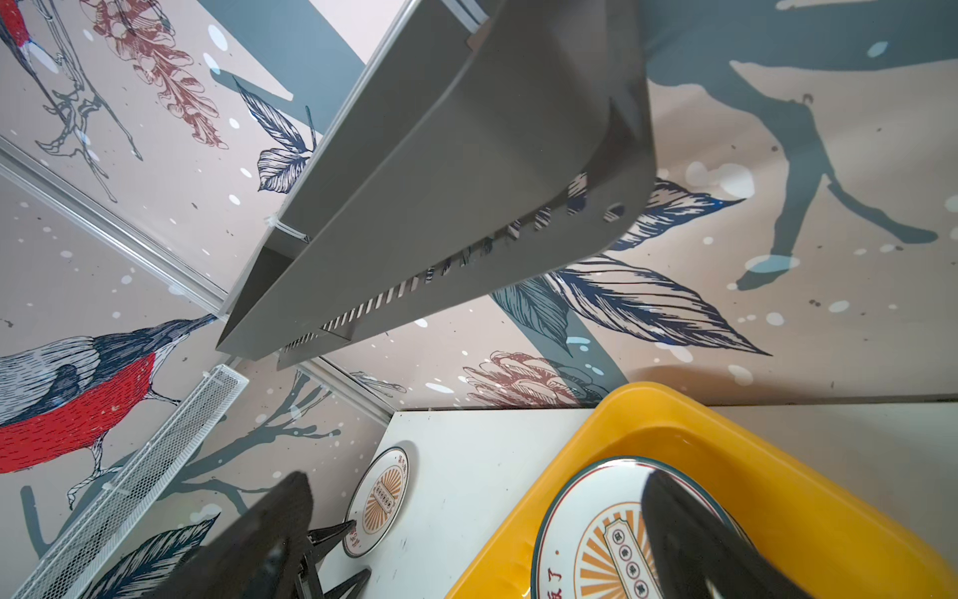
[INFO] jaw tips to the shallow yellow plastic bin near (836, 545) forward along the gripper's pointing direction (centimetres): 7
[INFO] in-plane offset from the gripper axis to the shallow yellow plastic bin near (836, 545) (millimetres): right by 258; down by 170
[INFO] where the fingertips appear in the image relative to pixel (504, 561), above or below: above
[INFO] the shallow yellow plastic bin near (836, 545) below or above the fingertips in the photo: below
